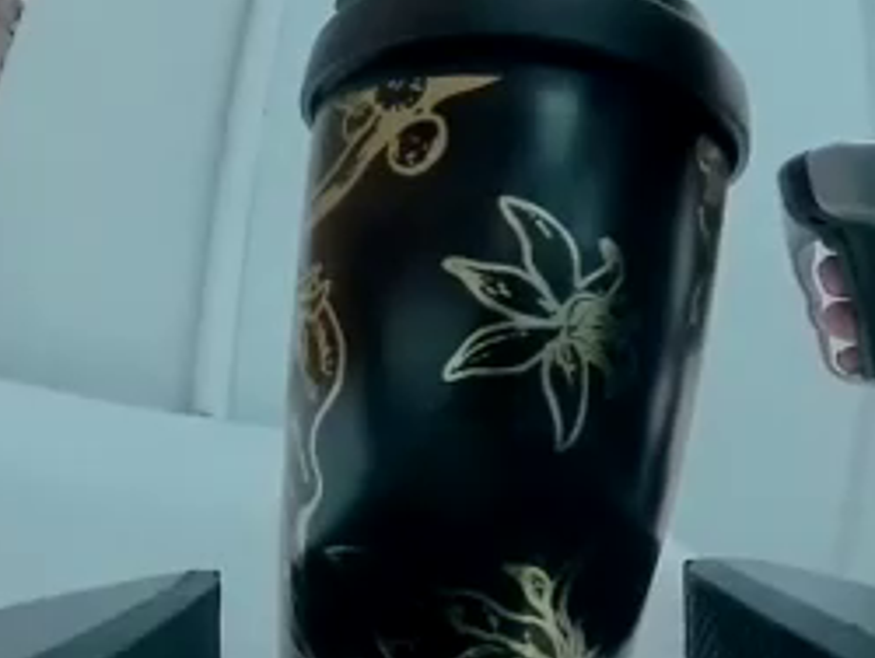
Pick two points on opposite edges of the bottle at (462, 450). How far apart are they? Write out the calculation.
Actual size ~ 6.0 cm
Edges: (289, 443), (674, 460)
Apparent size = sqrt((674 - 289)**2 + (460 - 443)**2) = 385 px
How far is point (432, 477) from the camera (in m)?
0.069
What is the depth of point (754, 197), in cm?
62.4
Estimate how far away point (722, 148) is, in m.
0.079
